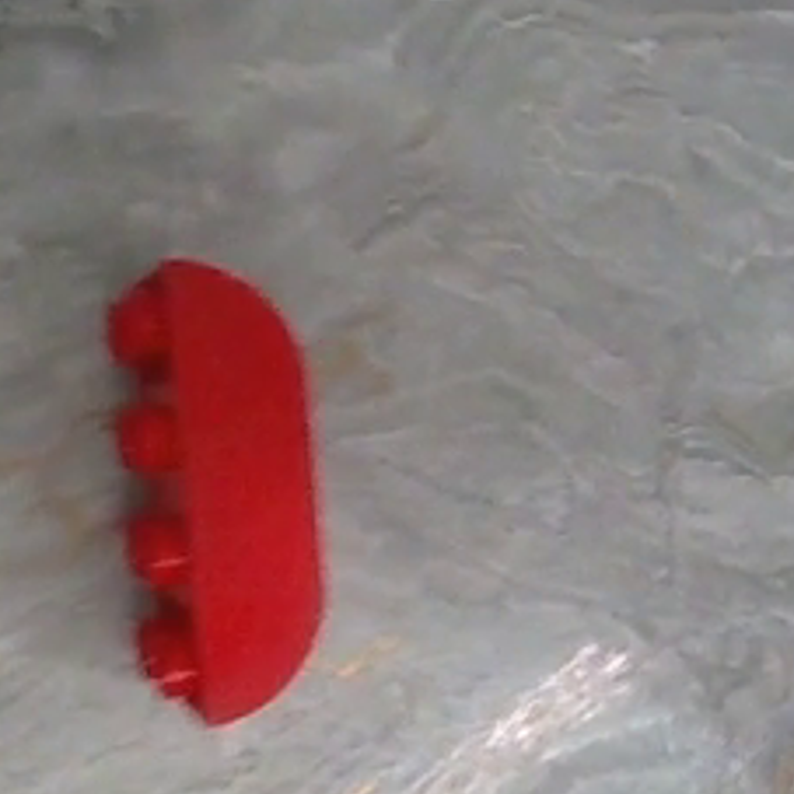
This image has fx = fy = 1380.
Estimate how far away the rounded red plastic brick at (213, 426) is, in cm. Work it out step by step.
Real size ≈ 6.2 cm
Opposite edges: (201, 264), (236, 718)
Apparent size = √((236 - 201)² + (718 - 264)²) = 455 px
Distance = focal length × real size / apparent size = 1380 × 6.2 / 455 = 18.8 cm
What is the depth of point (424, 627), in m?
0.227
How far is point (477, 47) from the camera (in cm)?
22.7
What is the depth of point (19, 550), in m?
0.211
